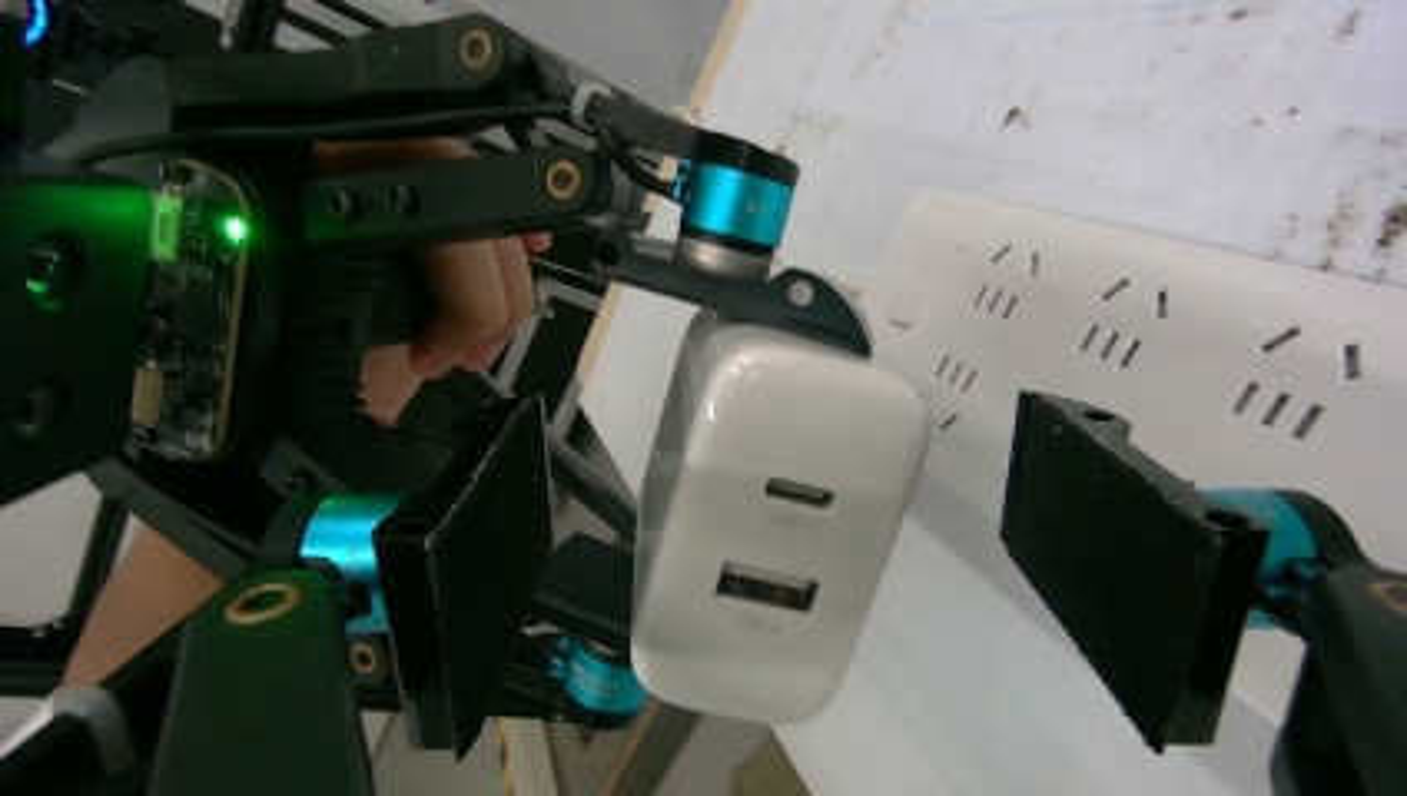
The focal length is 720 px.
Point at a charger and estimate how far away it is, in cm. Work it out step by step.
Pixel: (781, 532)
Endpoints: (714, 711), (818, 345)
Size in pixels = sqrt((818 - 714)**2 + (711 - 345)**2) = 380 px
True size ~ 4.2 cm
Distance = focal length * true size / size in pixels = 720 * 4.2 / 380 = 8.0 cm
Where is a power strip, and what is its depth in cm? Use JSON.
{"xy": [1163, 333], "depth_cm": 17.8}
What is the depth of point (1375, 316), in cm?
14.4
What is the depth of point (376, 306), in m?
0.145
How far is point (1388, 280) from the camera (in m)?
0.166
